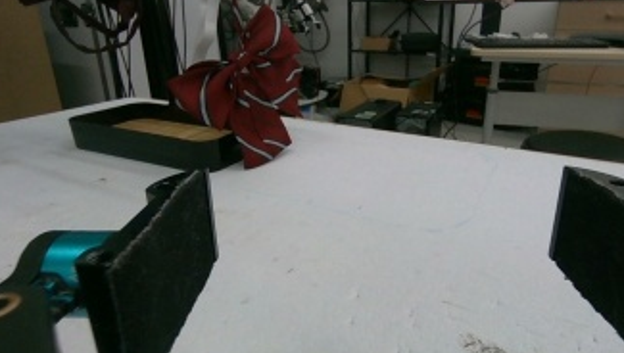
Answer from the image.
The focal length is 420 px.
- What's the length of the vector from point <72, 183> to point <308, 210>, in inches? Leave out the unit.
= 8.3
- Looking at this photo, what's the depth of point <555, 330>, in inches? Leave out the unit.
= 7.1
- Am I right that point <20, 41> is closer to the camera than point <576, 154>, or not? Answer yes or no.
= No
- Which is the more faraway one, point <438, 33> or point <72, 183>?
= point <438, 33>
